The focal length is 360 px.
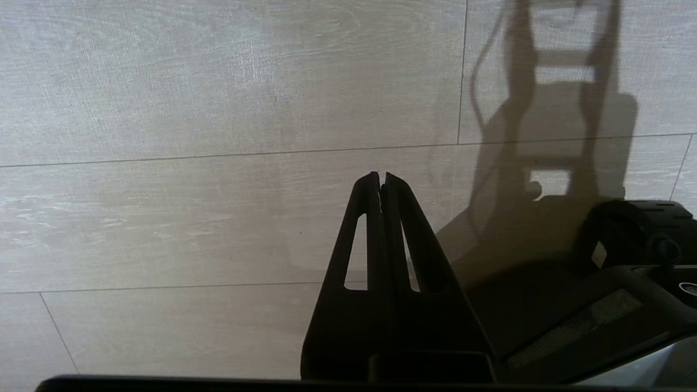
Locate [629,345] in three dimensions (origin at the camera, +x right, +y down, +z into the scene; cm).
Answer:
(20.0, 10.4, 25.0)

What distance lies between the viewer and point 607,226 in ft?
1.387

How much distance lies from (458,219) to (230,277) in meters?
0.334

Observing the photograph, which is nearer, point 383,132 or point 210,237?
point 383,132

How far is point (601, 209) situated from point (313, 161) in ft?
1.208

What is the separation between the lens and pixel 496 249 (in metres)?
0.490

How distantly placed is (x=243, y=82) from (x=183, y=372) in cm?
49.2

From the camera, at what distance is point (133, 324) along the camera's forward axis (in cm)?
55.4

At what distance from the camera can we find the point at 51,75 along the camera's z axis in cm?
40.7

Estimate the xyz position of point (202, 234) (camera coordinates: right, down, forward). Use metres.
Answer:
(-0.203, 0.048, 0.487)

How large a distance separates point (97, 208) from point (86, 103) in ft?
0.462

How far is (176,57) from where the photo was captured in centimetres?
39.6

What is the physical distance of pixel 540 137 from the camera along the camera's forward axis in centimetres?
42.8

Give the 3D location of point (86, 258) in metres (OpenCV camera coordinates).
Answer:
(-0.381, 0.086, 0.508)

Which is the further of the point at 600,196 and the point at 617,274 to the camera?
the point at 600,196

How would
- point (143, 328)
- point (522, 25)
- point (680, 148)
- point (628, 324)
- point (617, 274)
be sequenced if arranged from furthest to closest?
point (143, 328) → point (680, 148) → point (522, 25) → point (617, 274) → point (628, 324)

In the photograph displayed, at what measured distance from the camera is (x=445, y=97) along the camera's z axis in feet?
1.345

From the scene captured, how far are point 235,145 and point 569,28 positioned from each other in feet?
1.310

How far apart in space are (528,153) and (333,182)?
0.244 meters

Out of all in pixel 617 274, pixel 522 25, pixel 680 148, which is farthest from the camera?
pixel 680 148

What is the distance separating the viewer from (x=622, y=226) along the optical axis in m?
0.402

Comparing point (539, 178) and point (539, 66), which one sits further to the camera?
point (539, 178)

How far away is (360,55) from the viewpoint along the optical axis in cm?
39.3
